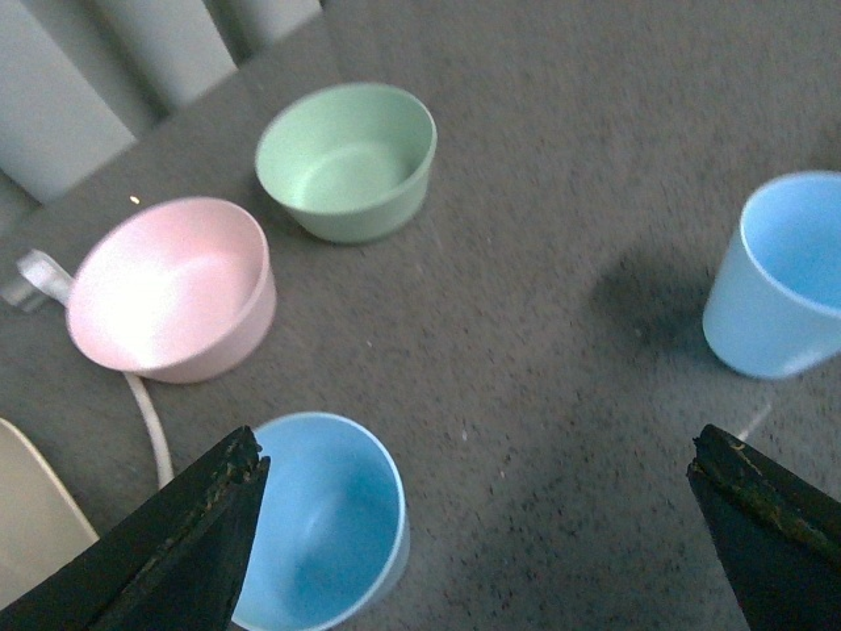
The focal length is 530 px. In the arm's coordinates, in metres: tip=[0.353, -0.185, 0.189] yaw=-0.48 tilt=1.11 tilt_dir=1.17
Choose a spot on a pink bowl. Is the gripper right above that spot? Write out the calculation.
Pink bowl: pixel (174, 296)
Where the gripper would land: (485, 568)
Offset right in the image ≈ -0.196 m
Offset up in the image ≈ 0.164 m
Image right, in the arm's axes = (cos(yaw), sin(yaw)) = (cos(-0.48), sin(-0.48)) = (0.887, -0.462)
Image up, in the arm's axes = (-sin(yaw), cos(yaw)) = (0.462, 0.887)
Move = offset right × image right + offset up × image up = -0.196 × (0.887, -0.462) + 0.164 × (0.462, 0.887) = (-0.098, 0.236) m
New position = tip + move = (0.353, -0.185) + (-0.098, 0.236) = (0.255, 0.051) m
Distance to move = √((-0.098)² + 0.236²) = 0.256 m
Lined up (within 0.02 m)? 0.256 ≥ 0.02, so no
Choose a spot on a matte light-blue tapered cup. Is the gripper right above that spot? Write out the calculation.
Matte light-blue tapered cup: pixel (772, 314)
Where the gripper would land: (485, 568)
Offset right in the image ≈ 0.130 m
Offset up in the image ≈ 0.089 m
Image right, in the arm's axes = (cos(yaw), sin(yaw)) = (cos(-0.48), sin(-0.48)) = (0.887, -0.462)
Image up, in the arm's axes = (-sin(yaw), cos(yaw)) = (0.462, 0.887)
Move = offset right × image right + offset up × image up = 0.130 × (0.887, -0.462) + 0.089 × (0.462, 0.887) = (0.156, 0.019) m
New position = tip + move = (0.353, -0.185) + (0.156, 0.019) = (0.509, -0.166) m
Distance to move = √(0.156² + 0.019²) = 0.157 m
Lined up (within 0.02 m)? 0.157 ≥ 0.02, so no
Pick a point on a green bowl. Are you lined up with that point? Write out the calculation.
Green bowl: pixel (346, 154)
Where the gripper would land: (485, 568)
Offset right in the image ≈ -0.088 m
Offset up in the image ≈ 0.284 m
Image right, in the arm's axes = (cos(yaw), sin(yaw)) = (cos(-0.48), sin(-0.48)) = (0.887, -0.462)
Image up, in the arm's axes = (-sin(yaw), cos(yaw)) = (0.462, 0.887)
Move = offset right × image right + offset up × image up = -0.088 × (0.887, -0.462) + 0.284 × (0.462, 0.887) = (0.053, 0.293) m
New position = tip + move = (0.353, -0.185) + (0.053, 0.293) = (0.406, 0.108) m
Distance to move = √(0.053² + 0.293²) = 0.298 m
Lined up (within 0.02 m)? 0.298 ≥ 0.02, so no
